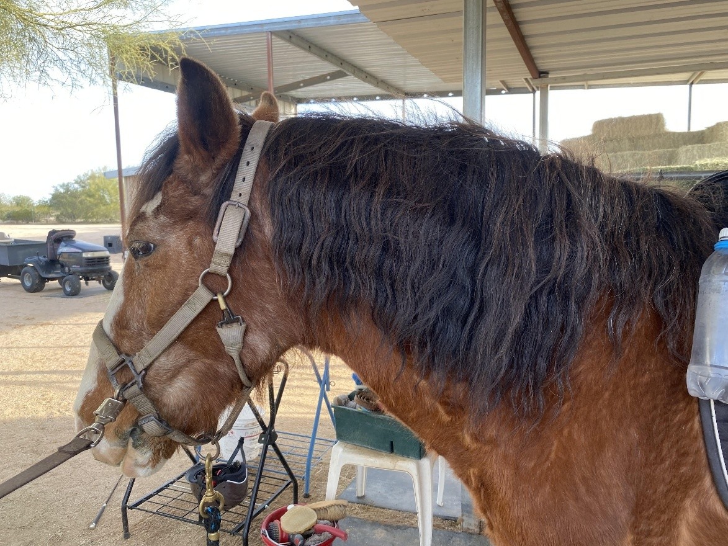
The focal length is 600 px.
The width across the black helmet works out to 22 cm.
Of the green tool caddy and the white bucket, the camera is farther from the white bucket.
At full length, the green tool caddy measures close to 32 cm.
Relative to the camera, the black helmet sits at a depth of 200 cm.
